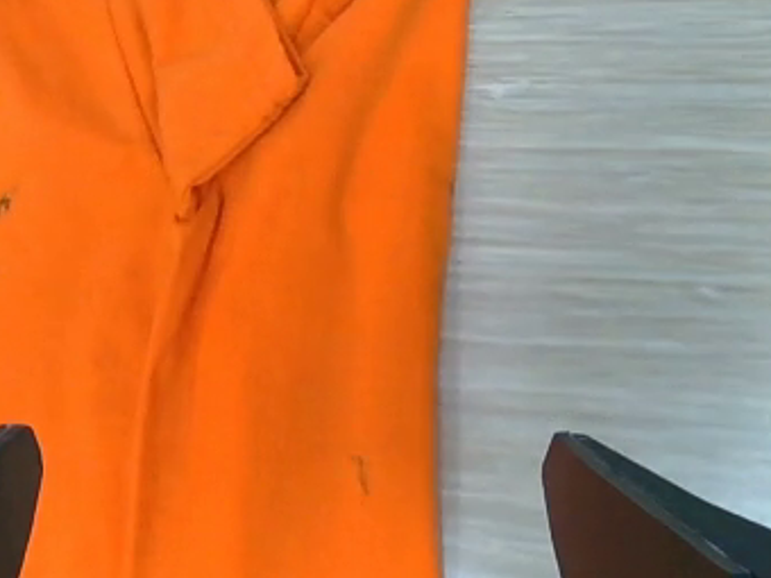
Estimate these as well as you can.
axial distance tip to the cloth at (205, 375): 114 millimetres
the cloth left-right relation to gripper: left
